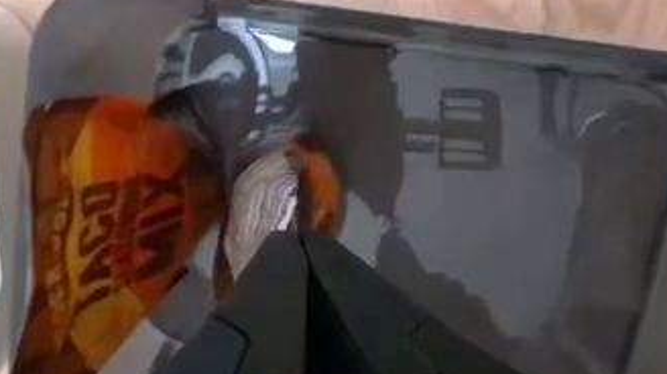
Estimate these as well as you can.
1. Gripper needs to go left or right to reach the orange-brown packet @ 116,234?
Easy: left.
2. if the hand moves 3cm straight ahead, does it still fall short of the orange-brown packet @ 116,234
Yes.
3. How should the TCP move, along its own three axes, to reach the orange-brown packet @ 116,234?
Move the gripper 4.1cm left, 2.1cm down and 5.4cm forward.
